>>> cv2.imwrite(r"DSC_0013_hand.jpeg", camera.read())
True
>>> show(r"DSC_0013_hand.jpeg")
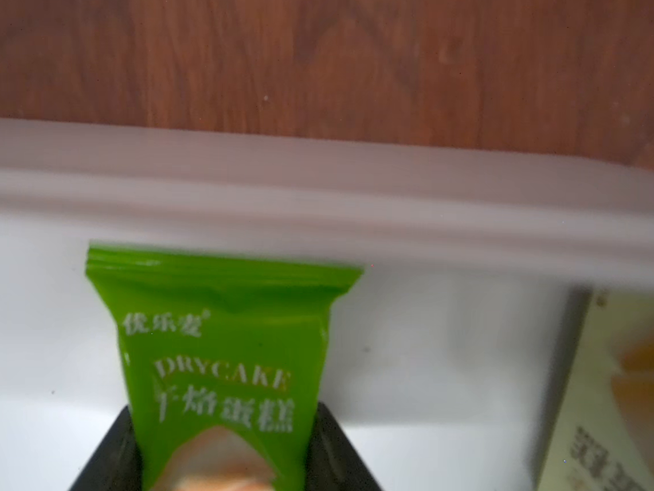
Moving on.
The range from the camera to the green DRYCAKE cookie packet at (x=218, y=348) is 0.068 m.
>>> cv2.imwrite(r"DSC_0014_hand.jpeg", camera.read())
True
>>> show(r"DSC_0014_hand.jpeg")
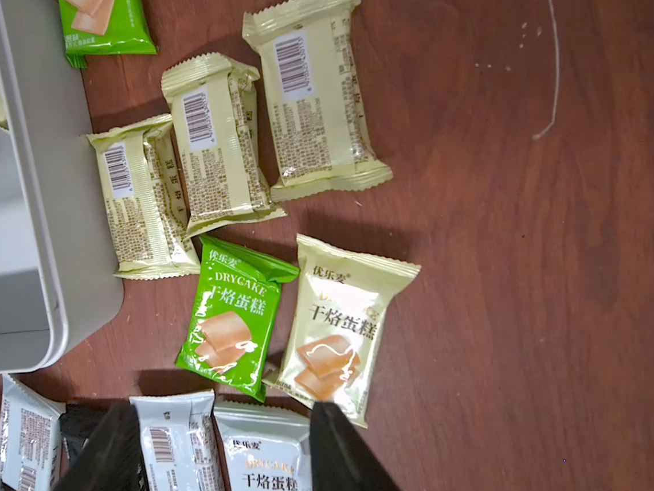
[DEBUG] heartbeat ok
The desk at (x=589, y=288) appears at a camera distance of 0.203 m.
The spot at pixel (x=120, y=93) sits 0.188 m from the camera.
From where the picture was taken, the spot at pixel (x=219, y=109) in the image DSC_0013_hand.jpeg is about 0.079 m away.
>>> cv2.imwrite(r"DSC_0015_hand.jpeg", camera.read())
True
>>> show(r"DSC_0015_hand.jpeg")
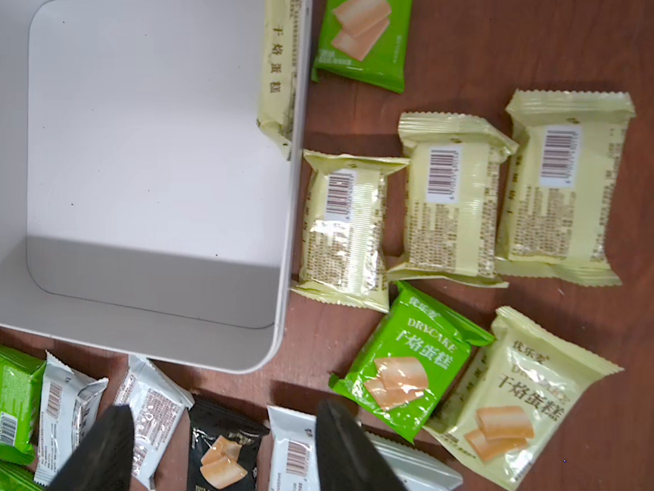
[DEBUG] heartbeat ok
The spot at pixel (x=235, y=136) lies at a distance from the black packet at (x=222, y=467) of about 0.187 m.
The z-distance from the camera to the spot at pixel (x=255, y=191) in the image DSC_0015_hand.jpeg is 0.227 m.
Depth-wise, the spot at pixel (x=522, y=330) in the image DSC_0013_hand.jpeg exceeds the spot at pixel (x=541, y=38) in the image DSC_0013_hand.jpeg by 0.021 m.
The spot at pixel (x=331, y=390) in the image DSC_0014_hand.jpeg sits 0.199 m from the camera.
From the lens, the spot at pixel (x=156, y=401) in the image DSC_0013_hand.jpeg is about 0.068 m away.
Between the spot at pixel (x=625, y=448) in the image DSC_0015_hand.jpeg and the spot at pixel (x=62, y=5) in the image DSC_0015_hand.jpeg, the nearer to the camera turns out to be the spot at pixel (x=62, y=5) in the image DSC_0015_hand.jpeg.
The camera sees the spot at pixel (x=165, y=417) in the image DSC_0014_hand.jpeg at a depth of 0.210 m.
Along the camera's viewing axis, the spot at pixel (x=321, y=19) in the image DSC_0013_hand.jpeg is 0.078 m out.
